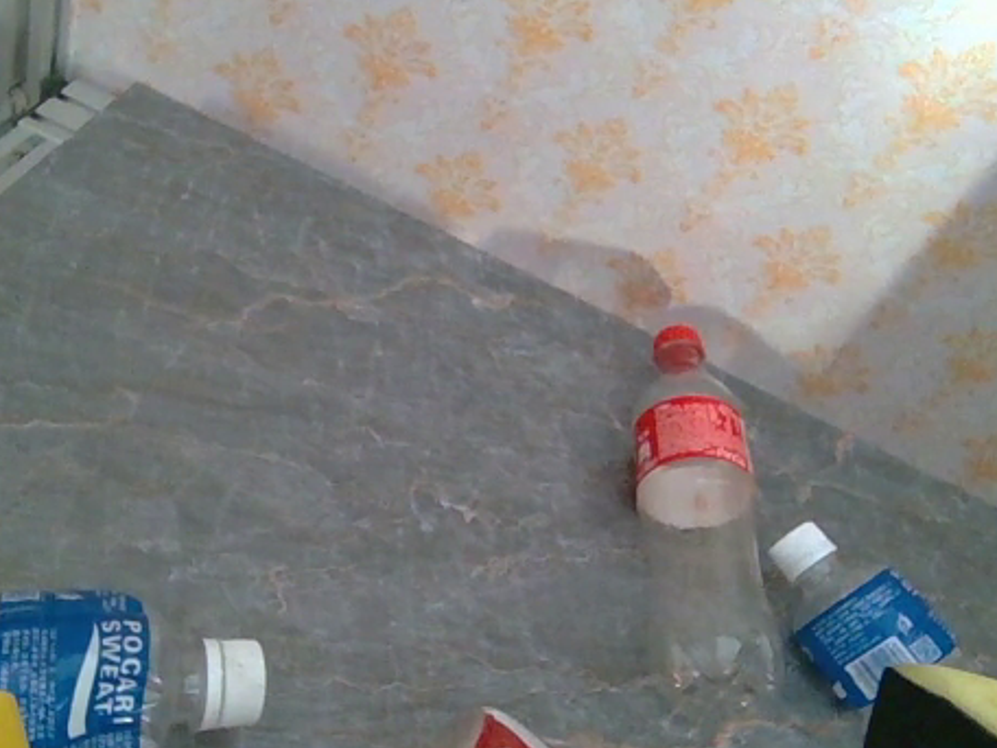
Q: If you stood facing the lens, would the Pocari Sweat bottle at (101,676) be on your right compared to the red-capped bottle at (713,622)?
a: no
b: yes
A: b: yes
Q: Shifting my gaze from the Pocari Sweat bottle at (101,676) to the red-capped bottle at (713,622) in this shot, do my eyes move right or left?
a: right
b: left
A: a: right
Q: Moving straight from the camera at a steady speed, which of the Pocari Sweat bottle at (101,676) or the red-capped bottle at (713,622) would be reached sooner?
a: the red-capped bottle
b: the Pocari Sweat bottle
A: b: the Pocari Sweat bottle
Q: If the camera moved only as far as the Pocari Sweat bottle at (101,676) is away, would it still fall short of the red-capped bottle at (713,622)?
a: yes
b: no
A: a: yes
